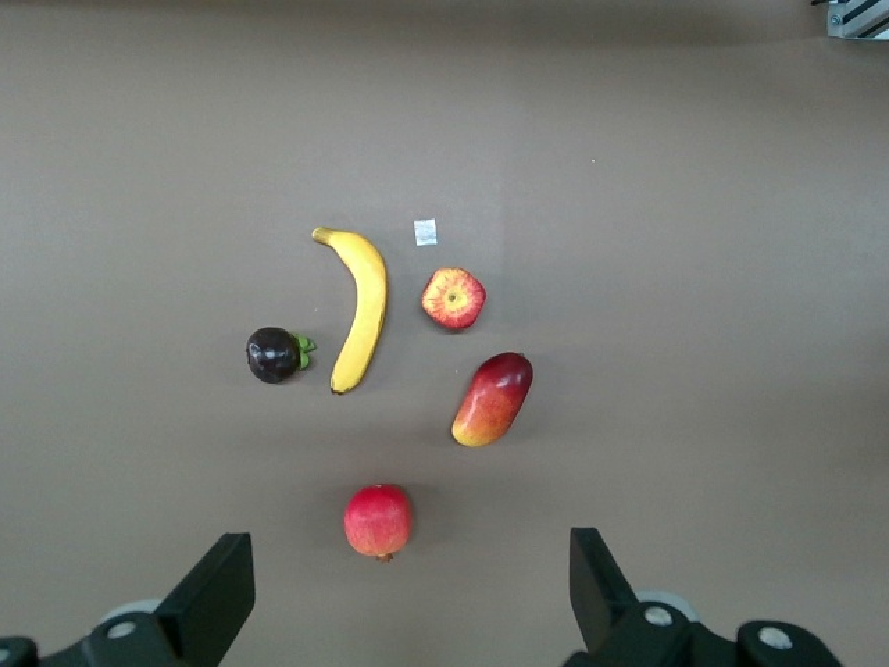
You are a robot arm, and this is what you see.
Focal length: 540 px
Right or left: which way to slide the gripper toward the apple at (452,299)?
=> Right
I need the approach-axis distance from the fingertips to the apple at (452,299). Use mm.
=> 423 mm
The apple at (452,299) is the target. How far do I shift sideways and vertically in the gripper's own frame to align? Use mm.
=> Right 13 mm / up 68 mm
